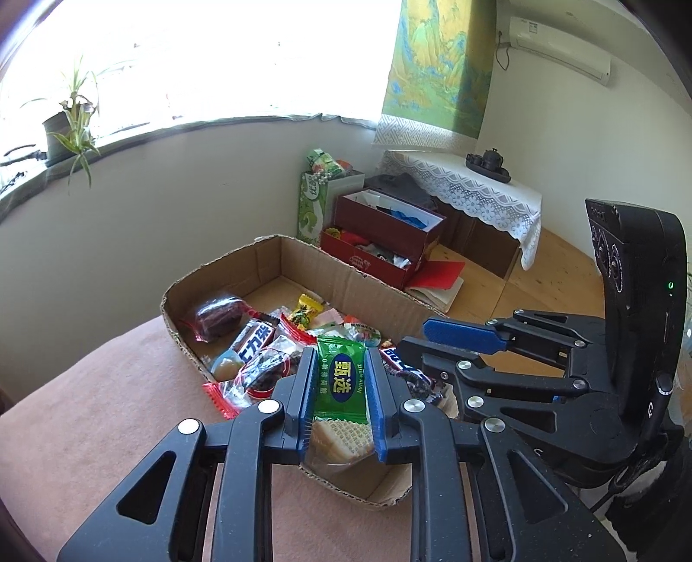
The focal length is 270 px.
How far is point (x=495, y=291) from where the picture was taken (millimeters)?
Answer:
Close to 845 millimeters.
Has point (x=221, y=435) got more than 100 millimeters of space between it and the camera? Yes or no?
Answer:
No.
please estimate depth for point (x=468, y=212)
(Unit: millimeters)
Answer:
Approximately 917 millimeters.
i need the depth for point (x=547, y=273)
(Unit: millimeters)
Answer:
Depth: 1043 millimeters.
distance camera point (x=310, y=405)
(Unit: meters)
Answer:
Approximately 0.084 meters.
